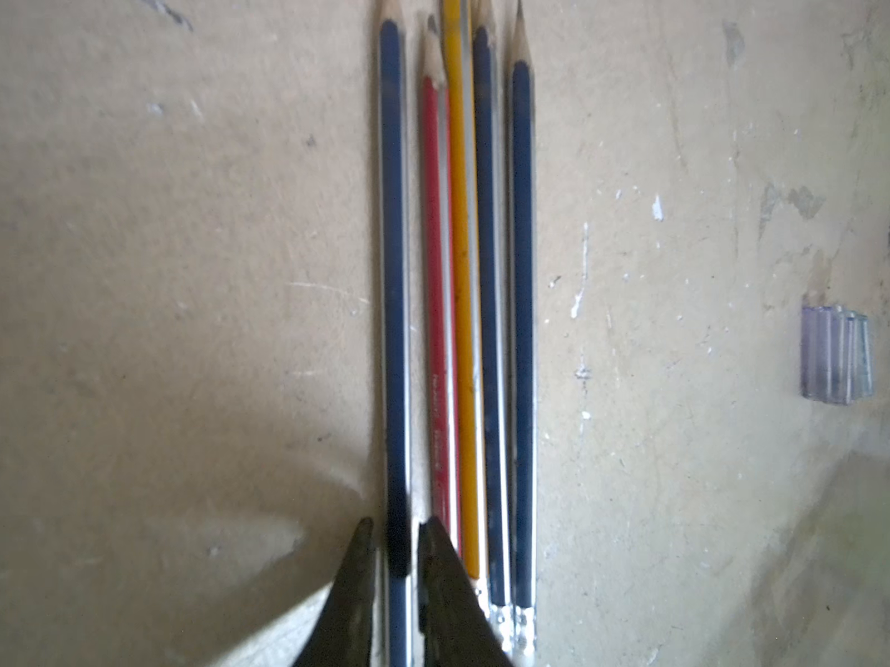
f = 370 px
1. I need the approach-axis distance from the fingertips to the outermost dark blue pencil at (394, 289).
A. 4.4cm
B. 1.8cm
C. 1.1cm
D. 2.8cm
D
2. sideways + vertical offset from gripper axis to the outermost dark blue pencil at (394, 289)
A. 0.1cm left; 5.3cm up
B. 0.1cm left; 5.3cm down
A
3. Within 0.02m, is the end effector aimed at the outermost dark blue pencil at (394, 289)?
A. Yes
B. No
B
